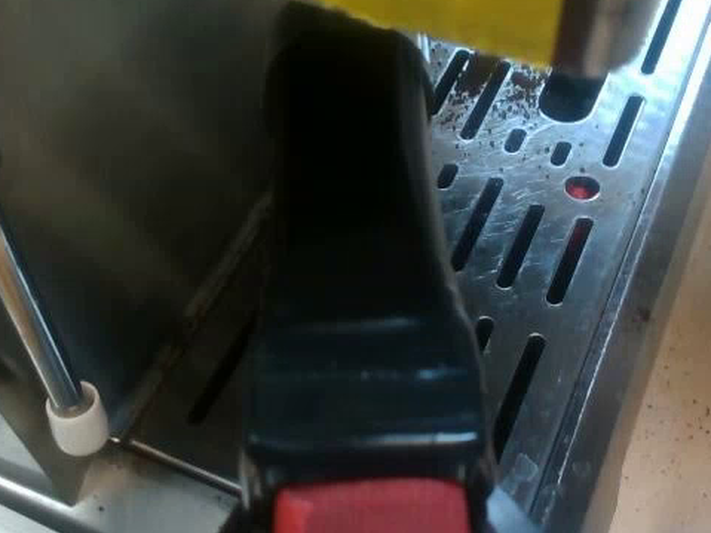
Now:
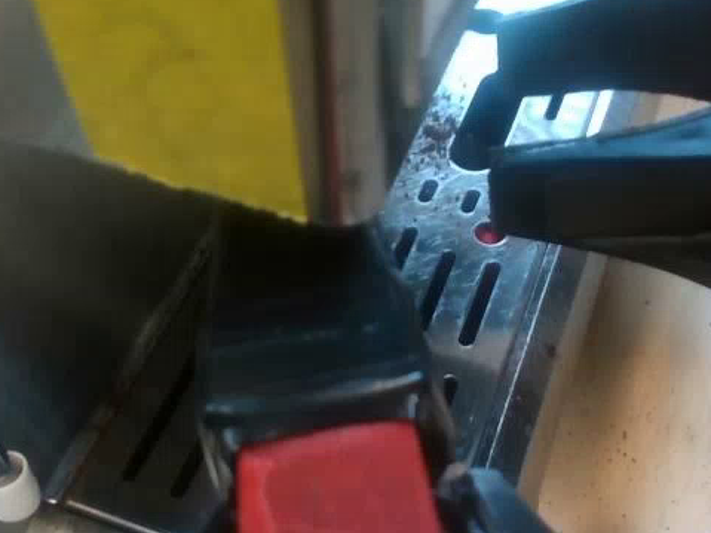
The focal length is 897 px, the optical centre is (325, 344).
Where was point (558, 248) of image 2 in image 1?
[656, 206]
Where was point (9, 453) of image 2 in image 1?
[82, 383]
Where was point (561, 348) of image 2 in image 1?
[655, 311]
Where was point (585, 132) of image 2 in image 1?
[685, 89]
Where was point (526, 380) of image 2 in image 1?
[617, 345]
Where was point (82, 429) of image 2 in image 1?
[147, 368]
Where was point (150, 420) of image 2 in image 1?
[218, 363]
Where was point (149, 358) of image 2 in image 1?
[217, 299]
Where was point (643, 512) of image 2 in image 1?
out of view
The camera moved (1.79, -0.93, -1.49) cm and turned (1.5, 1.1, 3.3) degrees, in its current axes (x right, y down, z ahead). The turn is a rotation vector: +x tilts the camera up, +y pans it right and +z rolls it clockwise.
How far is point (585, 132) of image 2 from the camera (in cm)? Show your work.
In image 1: (685, 89)
Lens distortion: small
Corrected for the turn = (685, 89) rotated by (-1.5, -1.1, -3.3) degrees = (648, 96)
Shift in x = 648 − 585 = 63 px
Pixels from centre = 648 − 325 = 323 px
Depth = (focal length × move right − pixels from centre × move ahead) / shift = (897 × 1.79 − 323 × (-1.49)) / 63 = (1605.63 − (-481.27)) / 63 = 2086.9 / 63 = 33.1 cm
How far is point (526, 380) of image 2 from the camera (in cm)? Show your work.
In image 1: (617, 345)
Lens distortion: small
Corrected for the turn = (617, 345) rotated by (-1.5, -1.1, -3.3) degrees = (598, 352)
Shift in x = 598 − 526 = 72 px
Pixels from centre = 598 − 325 = 273 px
Depth = (focal length × move right − pixels from centre × move ahead) / shift = (897 × 1.79 − 273 × (-1.49)) / 72 = (1605.63 − (-406.77)) / 72 = 2012.4 / 72 = 28.0 cm
